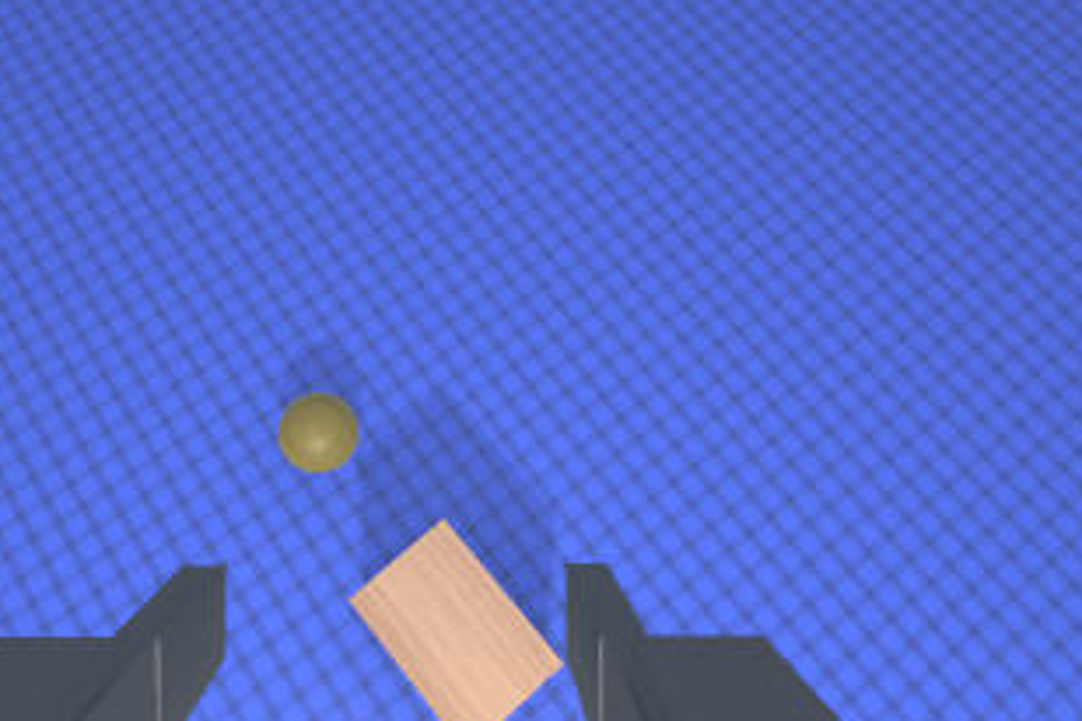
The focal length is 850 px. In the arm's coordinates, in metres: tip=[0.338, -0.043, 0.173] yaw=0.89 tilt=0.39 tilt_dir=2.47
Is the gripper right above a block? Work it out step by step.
Block: pixel (456, 635)
Spot straight below the gripper: (430, 630)
Error right in the picture ≈ 0.011 m
Error up in the picture ≈ -0.003 m
Picture right, in the arm's axes = (cos(yaw), sin(yaw)) = (cos(0.89), sin(0.89)) = (0.629, 0.777)
Picture up, in the arm's axes = (-sin(yaw), cos(yaw)) = (-0.777, 0.629)
Move = error right × picture right + error up × picture up = 0.011 × (0.629, 0.777) + (-0.003) × (-0.777, 0.629) = (0.009, 0.007) m
Goal = tip + move = (0.338, -0.043) + (0.009, 0.007) = (0.347, -0.036) m
Length of the move = √(0.009² + 0.007²) = 0.011 m
Lined up (within 0.02 m)? 0.011 < 0.02, so yes
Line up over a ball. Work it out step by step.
Ball: pixel (316, 432)
Spot straight below the gripper: (430, 630)
Error right in the picture ≈ -0.060 m
Error up in the picture ≈ 0.094 m
Picture right, in the arm's axes = (cos(yaw), sin(yaw)) = (cos(0.89), sin(0.89)) = (0.629, 0.777)
Picture up, in the arm's axes = (-sin(yaw), cos(yaw)) = (-0.777, 0.629)
Move = error right × picture right + error up × picture up = -0.060 × (0.629, 0.777) + 0.094 × (-0.777, 0.629) = (-0.111, 0.013) m
Goal = tip + move = (0.338, -0.043) + (-0.111, 0.013) = (0.227, -0.030) m
Length of the move = √((-0.111)² + 0.013²) = 0.112 m
Already lined up (within 0.02 m)? 0.112 ≥ 0.02, so no
